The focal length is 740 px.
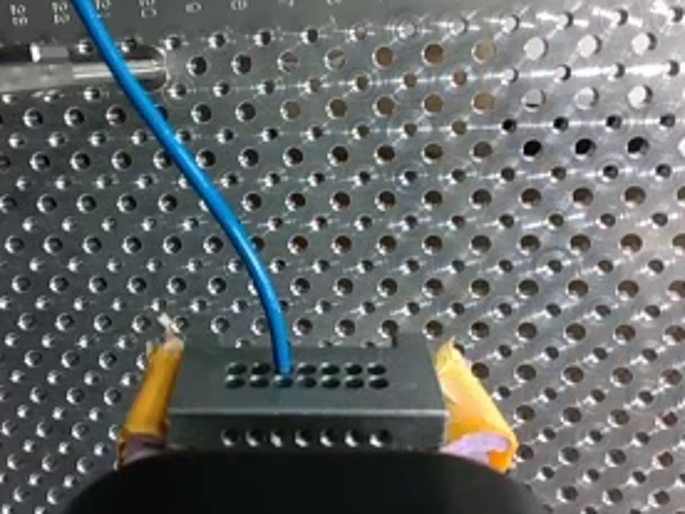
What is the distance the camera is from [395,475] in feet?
0.267

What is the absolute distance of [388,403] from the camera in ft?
0.358

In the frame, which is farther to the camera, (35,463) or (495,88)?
(35,463)

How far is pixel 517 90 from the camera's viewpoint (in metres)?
0.308

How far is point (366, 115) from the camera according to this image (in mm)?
318

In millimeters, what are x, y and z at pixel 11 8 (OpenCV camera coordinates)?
(-146, -109, 323)

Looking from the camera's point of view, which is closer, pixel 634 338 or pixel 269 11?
pixel 269 11

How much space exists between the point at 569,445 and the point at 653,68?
167 millimetres

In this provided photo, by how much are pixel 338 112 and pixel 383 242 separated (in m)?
0.061

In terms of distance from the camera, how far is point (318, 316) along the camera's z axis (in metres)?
0.345

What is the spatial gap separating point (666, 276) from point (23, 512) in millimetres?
344

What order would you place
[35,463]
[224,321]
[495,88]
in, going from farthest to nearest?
[35,463], [224,321], [495,88]

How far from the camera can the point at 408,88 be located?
313 mm

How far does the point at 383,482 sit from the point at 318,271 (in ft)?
0.854

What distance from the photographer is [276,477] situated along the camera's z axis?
80 millimetres

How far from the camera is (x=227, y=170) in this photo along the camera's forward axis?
0.331 m

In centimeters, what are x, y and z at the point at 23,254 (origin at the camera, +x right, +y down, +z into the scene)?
(-15.5, -0.1, 35.5)
